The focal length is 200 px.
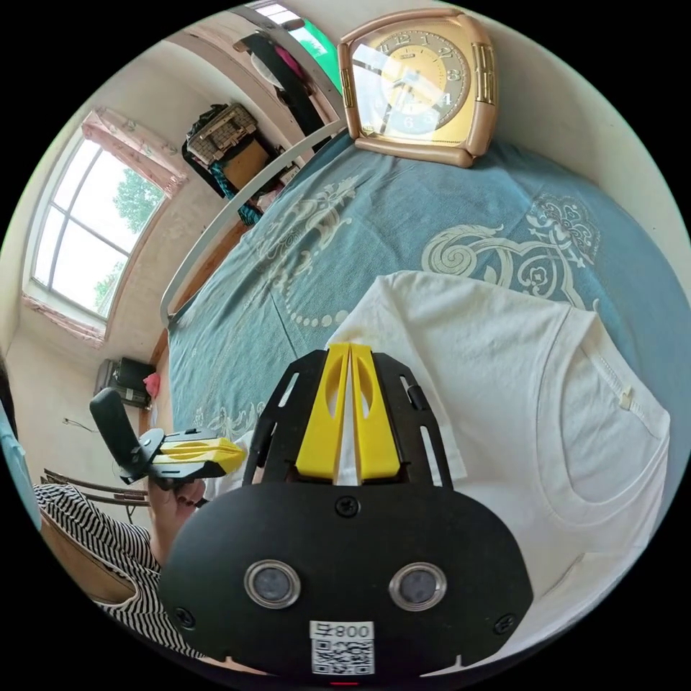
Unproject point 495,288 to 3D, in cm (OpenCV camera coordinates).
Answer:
(13.8, -5.9, 15.4)

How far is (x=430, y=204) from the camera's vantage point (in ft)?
0.747

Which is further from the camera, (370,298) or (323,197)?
(323,197)

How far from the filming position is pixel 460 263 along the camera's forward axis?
0.614 feet

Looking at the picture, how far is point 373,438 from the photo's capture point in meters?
0.068

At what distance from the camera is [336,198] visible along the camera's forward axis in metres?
0.332

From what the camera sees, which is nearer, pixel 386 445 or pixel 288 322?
pixel 386 445

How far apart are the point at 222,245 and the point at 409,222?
2849 millimetres

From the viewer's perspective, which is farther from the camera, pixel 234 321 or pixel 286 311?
pixel 234 321

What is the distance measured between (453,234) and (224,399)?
42.1cm

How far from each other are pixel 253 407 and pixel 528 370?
1.077 feet

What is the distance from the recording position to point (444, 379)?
0.162m

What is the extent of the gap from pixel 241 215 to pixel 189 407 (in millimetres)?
2342

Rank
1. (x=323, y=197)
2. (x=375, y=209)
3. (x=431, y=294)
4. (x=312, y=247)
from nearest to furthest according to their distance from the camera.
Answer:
(x=431, y=294) → (x=375, y=209) → (x=312, y=247) → (x=323, y=197)

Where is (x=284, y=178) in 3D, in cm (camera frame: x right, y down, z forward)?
(-54.8, -148.5, 130.5)

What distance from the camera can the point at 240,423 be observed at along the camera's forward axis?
0.271m

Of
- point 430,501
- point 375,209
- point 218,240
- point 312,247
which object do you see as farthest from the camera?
point 218,240

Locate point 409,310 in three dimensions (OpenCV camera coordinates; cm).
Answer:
(6.1, -4.0, 19.2)

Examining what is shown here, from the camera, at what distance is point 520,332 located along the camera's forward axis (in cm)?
13.7

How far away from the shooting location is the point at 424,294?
0.612 ft

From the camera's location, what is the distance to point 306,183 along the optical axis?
41.5 centimetres

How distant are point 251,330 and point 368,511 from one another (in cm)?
33.6

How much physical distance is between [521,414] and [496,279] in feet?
0.425
